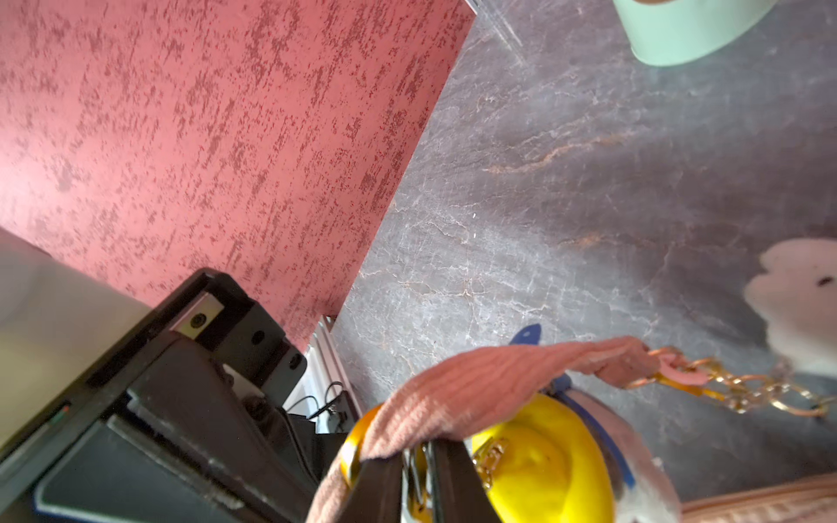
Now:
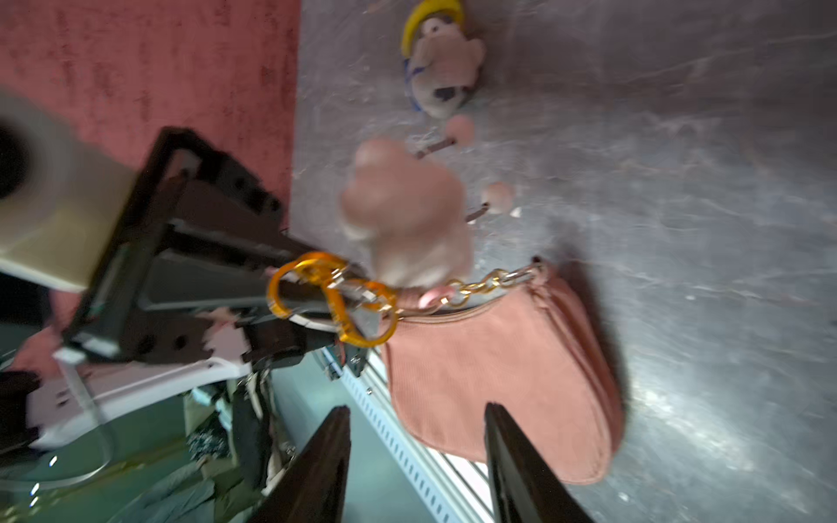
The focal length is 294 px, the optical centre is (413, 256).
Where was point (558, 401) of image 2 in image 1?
out of view
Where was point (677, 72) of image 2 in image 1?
out of view
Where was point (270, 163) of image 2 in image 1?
[341, 253]
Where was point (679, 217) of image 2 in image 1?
out of view
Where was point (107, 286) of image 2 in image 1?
moved
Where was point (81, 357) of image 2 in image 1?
moved
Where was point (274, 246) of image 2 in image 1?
moved
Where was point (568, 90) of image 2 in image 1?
[751, 351]
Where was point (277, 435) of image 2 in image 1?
out of view
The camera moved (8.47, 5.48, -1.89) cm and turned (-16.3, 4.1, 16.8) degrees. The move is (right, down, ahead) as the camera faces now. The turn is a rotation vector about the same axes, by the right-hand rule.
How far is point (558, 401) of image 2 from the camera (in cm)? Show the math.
Same point in image 1: out of view, so can't triangulate
Depth by eye ≈ 22.1 cm
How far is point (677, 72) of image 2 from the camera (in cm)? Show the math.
Same point in image 1: out of view, so can't triangulate
Depth by eye ≈ 17.6 cm
